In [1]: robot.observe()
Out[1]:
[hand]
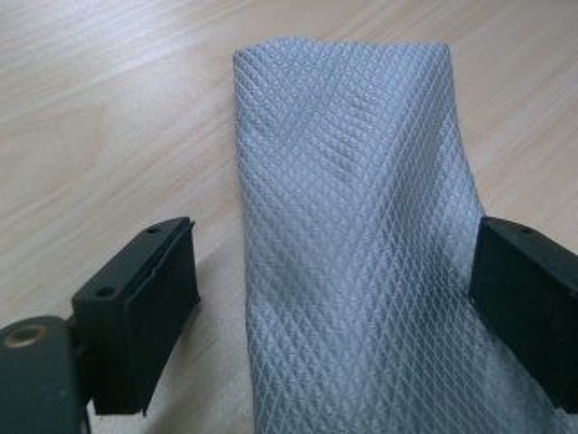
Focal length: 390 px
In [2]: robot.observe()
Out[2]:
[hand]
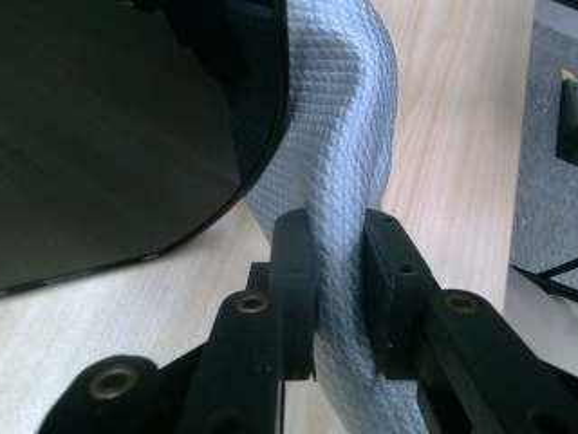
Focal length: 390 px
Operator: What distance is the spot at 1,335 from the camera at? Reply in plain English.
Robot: 14.5 centimeters or so.
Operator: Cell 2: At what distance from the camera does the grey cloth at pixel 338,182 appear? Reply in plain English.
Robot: Looks like 8.9 centimeters.
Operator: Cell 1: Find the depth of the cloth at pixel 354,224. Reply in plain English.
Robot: It's about 9.0 centimeters away.
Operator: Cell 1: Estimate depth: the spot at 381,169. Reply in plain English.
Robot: I'd estimate 9.7 centimeters.
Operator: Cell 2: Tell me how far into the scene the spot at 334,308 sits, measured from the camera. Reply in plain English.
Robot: It's about 8.8 centimeters away.
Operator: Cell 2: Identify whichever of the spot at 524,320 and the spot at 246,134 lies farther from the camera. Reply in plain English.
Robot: The spot at 524,320 is further.
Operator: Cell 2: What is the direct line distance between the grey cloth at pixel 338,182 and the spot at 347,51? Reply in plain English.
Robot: Best guess: 2.8 centimeters.
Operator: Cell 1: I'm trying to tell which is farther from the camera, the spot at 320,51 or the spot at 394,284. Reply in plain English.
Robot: That would be the spot at 320,51.
